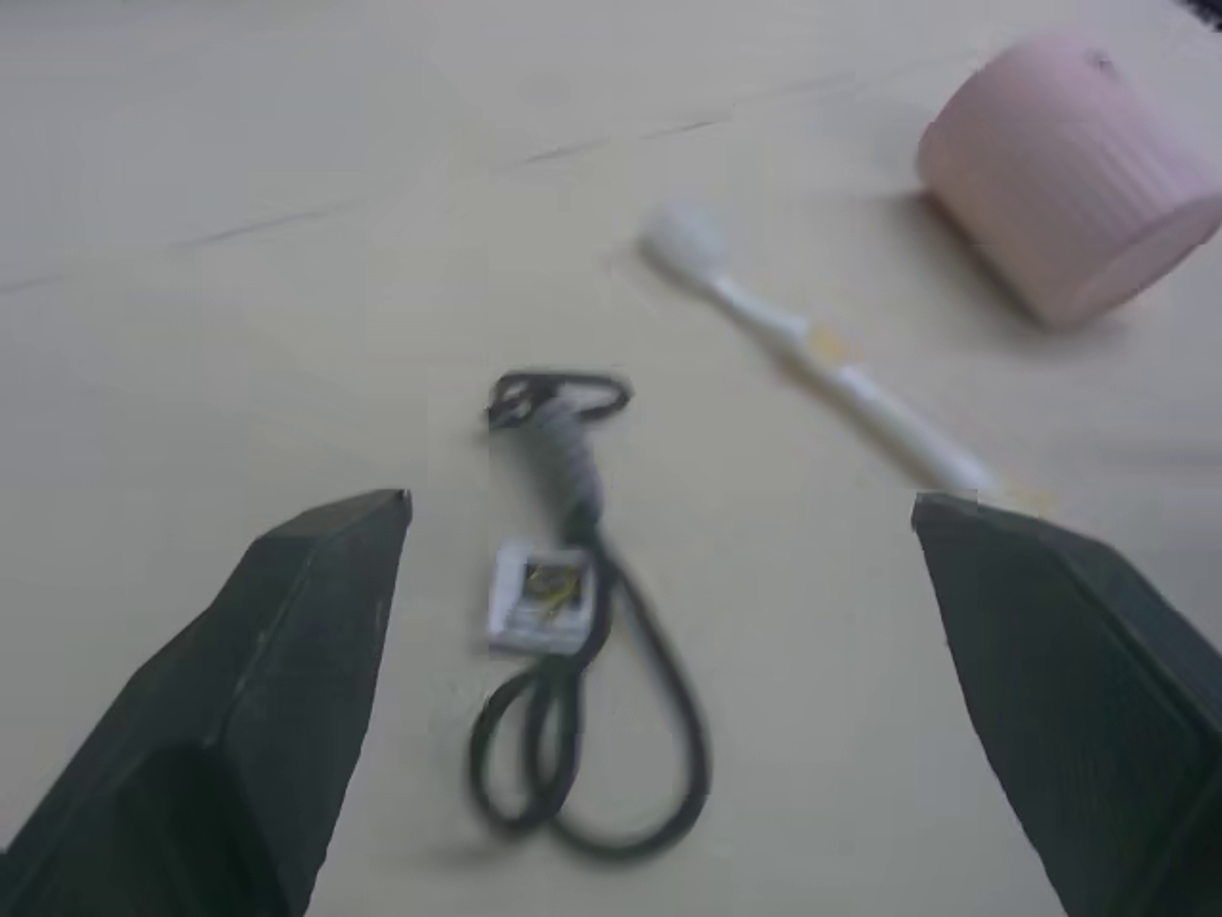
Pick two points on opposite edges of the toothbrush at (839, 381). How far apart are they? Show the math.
Real span ≈ 15.4 cm
Opposite edges: (655, 217), (966, 494)
Apparent span = √((966 − 655)² + (494 − 217)²) = 416 px
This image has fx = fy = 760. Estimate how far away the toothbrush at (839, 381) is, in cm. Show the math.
Distance from the camera = focal length × real span ÷ apparent span = 760 × 15.4 ÷ 416 = 28.1 cm
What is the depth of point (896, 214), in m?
0.324
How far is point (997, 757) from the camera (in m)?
0.080
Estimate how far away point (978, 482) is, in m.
0.245
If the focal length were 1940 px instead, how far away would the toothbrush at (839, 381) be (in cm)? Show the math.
Distance from the camera = focal length × real span ÷ apparent span = 1940 × 15.4 ÷ 416 = 71.8 cm
